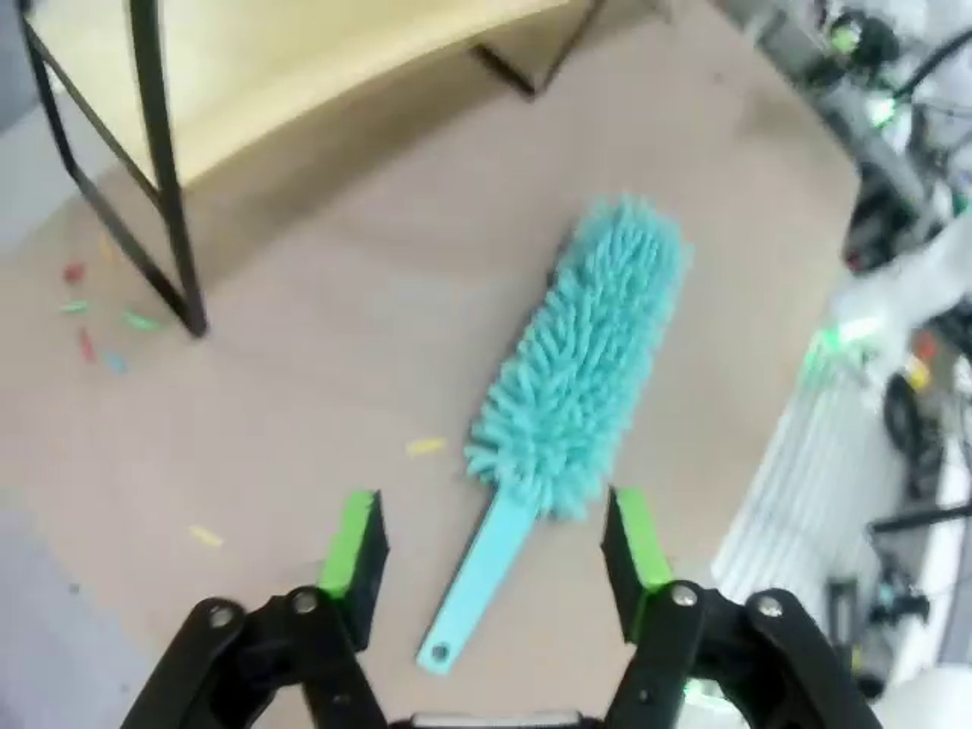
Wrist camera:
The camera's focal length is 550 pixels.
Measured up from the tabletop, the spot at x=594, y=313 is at 1 inch.
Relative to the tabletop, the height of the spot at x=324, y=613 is 10 inches.
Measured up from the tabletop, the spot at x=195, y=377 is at 0 inches.
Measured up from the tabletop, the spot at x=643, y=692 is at 12 inches.
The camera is 15 inches above the tabletop.
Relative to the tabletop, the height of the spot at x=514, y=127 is 0 inches.
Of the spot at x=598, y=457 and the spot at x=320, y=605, the spot at x=598, y=457 is lower.
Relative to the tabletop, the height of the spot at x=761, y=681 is 12 inches.
